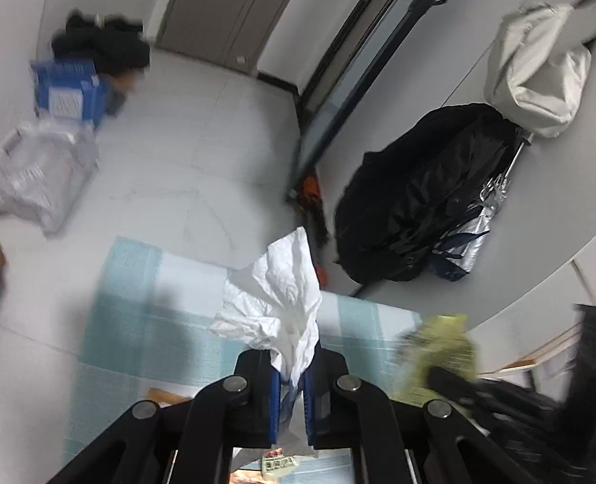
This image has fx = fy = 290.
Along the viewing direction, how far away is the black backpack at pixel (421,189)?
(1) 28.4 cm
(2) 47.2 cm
2
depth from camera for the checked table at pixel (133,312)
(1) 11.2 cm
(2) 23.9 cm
2
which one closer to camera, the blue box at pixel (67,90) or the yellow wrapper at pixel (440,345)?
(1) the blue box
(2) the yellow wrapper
2
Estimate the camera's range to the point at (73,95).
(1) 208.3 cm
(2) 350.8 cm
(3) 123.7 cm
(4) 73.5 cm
4
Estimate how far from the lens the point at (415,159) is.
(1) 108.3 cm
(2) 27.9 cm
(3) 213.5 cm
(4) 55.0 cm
4
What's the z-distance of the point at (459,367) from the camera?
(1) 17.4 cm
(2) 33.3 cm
1
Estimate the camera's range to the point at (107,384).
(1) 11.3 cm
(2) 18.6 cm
2
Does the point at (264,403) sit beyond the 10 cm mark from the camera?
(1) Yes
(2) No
2
